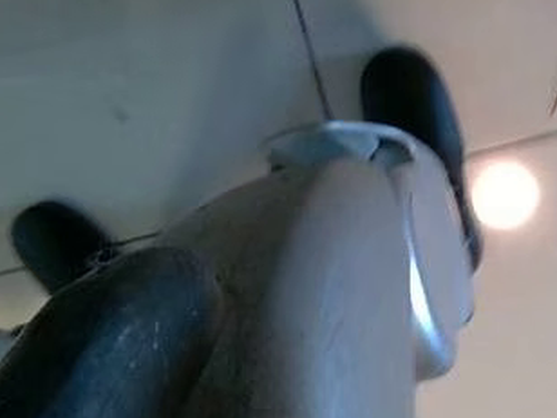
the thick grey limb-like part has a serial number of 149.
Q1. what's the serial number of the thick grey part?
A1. its serial number is 149.

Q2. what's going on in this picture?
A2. it's a blurry close-up of a thick greyish limb-like part with a shiny silvery rim and some dark rounded pieces, seen over a pale tiled floor.

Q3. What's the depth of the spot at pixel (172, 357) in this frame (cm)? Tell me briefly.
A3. About 8.8 centimeters from the camera.

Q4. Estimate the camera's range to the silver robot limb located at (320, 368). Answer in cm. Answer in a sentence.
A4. I'd estimate 12.2 centimeters.

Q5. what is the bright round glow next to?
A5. it's next to the black rounded piece on the right.

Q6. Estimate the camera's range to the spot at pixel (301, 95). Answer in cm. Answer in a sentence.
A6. The camera is 61.6 centimeters from the spot at pixel (301, 95).

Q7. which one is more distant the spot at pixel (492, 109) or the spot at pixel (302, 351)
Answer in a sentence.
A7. My answer is the spot at pixel (492, 109).

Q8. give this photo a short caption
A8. grey limb over pale floor tiles

